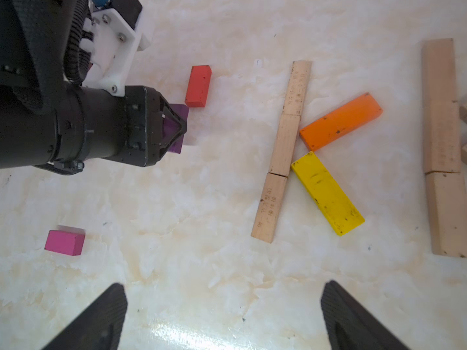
Question: If the magenta painted block at [66, 242] were spun around to face directly away from the orange painted bar at [341, 122], which side of the picture would it be facing, left or right?
[1] left [2] right
Answer: [1] left

Question: After rotating the image a quarter turn to the left, would the magenta painted block at [66, 242] sit below or above the yellow painted bar at [327, 193]?
[1] below [2] above
Answer: [1] below

Question: Should the camera pan right to bring the yellow painted bar at [327, 193] to the centre of the shot?
[1] no [2] yes
Answer: [2] yes

Question: Which half, bottom or top, does the orange painted bar at [341, 122] occupy after the frame is given a three-quarter turn anticlockwise?
[1] top [2] bottom
Answer: [2] bottom

